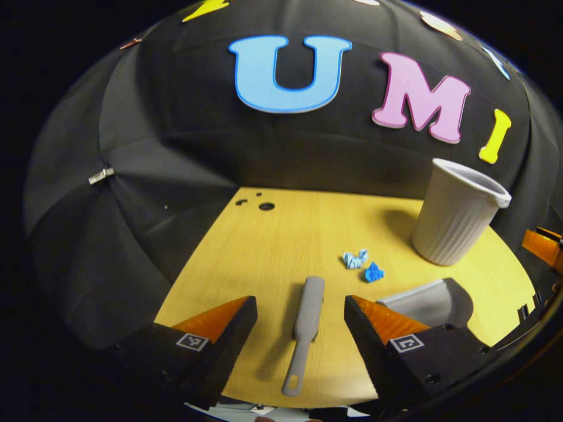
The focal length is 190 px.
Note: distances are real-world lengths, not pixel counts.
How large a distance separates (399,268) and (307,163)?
0.436 metres

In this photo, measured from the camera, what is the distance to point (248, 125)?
49.0 cm

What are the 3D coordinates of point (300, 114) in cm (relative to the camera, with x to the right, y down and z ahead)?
(4.6, -30.4, 45.6)

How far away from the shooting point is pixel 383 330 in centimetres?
7.5

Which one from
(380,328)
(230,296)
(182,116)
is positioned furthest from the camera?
(182,116)

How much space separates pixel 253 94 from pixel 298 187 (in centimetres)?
38.0

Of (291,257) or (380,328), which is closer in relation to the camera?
(380,328)

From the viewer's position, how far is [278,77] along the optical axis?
372mm

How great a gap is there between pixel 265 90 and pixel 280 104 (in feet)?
0.206

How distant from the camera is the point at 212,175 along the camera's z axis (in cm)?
62.6

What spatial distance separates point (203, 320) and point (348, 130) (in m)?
0.564

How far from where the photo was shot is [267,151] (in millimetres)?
553

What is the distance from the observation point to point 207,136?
0.517m

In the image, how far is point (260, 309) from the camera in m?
0.297

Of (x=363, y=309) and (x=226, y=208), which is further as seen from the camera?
(x=226, y=208)

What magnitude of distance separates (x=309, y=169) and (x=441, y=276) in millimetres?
531

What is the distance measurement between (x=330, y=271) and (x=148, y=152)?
67.6cm

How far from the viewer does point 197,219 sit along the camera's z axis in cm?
67.1

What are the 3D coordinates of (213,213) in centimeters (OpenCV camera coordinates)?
(-26.7, 0.8, 70.5)

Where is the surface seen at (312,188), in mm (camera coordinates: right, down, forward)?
(109, -92, 656)

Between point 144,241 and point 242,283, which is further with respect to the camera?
point 144,241

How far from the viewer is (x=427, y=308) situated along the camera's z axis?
0.231 metres

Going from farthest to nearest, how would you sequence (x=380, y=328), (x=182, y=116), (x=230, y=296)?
(x=182, y=116)
(x=230, y=296)
(x=380, y=328)
